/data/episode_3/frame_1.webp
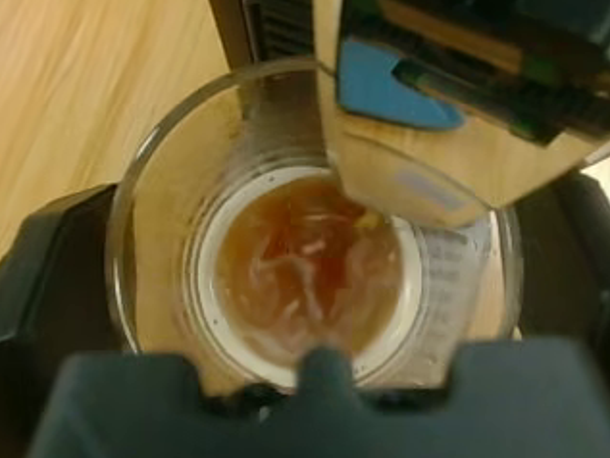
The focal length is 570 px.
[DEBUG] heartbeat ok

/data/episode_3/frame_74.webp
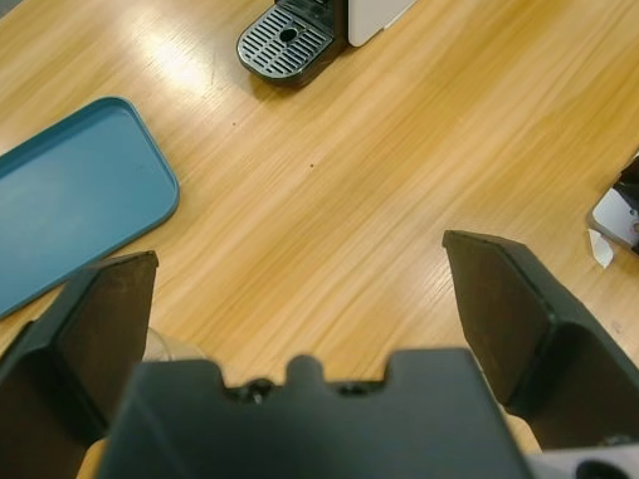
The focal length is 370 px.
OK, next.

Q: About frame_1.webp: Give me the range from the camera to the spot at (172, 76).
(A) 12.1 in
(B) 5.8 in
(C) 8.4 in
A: C
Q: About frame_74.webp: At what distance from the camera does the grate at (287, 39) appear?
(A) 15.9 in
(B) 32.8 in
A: A
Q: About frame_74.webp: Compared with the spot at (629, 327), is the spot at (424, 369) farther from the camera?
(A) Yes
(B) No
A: B
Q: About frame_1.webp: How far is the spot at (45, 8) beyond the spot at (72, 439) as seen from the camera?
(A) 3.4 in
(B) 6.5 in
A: B
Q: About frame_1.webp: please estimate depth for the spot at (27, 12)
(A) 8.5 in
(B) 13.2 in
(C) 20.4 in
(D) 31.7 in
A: A
